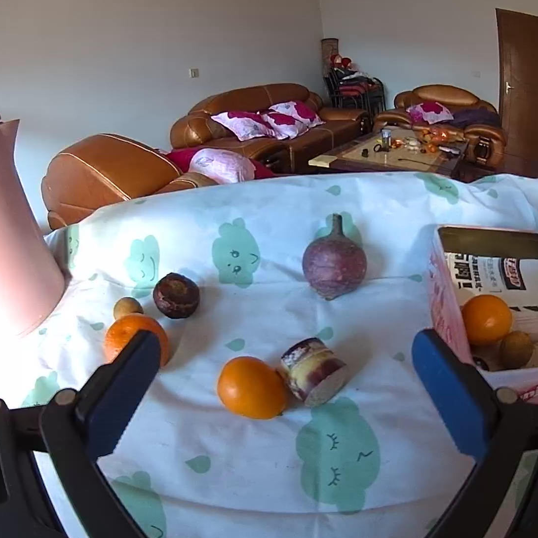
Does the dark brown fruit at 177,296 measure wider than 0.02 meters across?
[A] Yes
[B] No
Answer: A
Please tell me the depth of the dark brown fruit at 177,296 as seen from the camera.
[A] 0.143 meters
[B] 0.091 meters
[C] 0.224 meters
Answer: C
